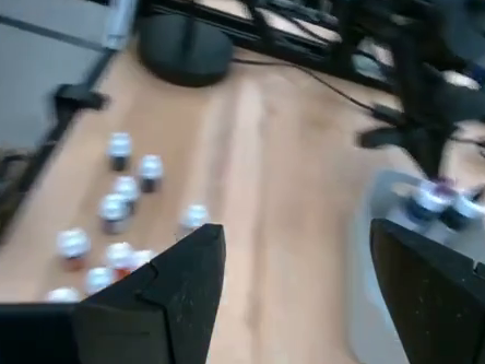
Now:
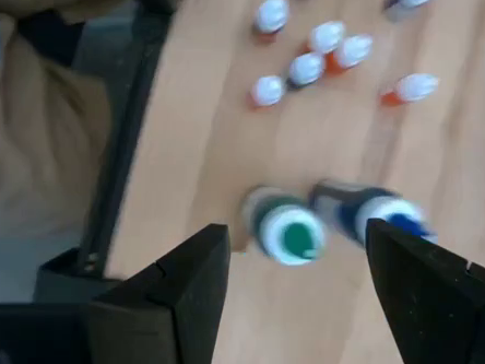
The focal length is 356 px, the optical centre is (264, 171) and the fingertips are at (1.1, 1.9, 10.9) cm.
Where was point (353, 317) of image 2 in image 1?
out of view
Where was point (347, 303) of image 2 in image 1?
out of view
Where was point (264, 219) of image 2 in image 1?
out of view
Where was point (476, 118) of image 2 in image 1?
[274, 307]
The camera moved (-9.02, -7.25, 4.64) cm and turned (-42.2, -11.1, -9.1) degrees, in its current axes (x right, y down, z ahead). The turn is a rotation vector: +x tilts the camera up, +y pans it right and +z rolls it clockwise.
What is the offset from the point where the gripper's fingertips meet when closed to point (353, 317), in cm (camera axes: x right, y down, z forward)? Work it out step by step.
Match in image 1: out of view, so can't triangulate
Depth by eye ≈ 26.8 cm
Right of the camera = (x − centre x) × depth ÷ focal length = (353 − 264) × 26.8 ÷ 356 = 6.7 cm
Down from the camera = (y − centre y) × depth ÷ focal length = (317 − 171) × 26.8 ÷ 356 = 11.0 cm
From the fingertips = (right, down, depth) − fingertips = (6.7, 11.0, 26.8) − (1.1, 1.9, 10.9) = (5.6, 9.1, 15.9) cm
Is that point where the fingertips would close? no
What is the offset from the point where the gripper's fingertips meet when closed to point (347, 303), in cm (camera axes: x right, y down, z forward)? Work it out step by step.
Match in image 1: out of view, so can't triangulate
Depth by eye ≈ 26.6 cm
Right of the camera = (x − centre x) × depth ÷ focal length = (347 − 264) × 26.6 ÷ 356 = 6.2 cm
Down from the camera = (y − centre y) × depth ÷ focal length = (303 − 171) × 26.6 ÷ 356 = 9.9 cm
From the fingertips = (right, down, depth) − fingertips = (6.2, 9.9, 26.6) − (1.1, 1.9, 10.9) = (5.1, 8.0, 15.7) cm
Is that point where the fingertips would close? no
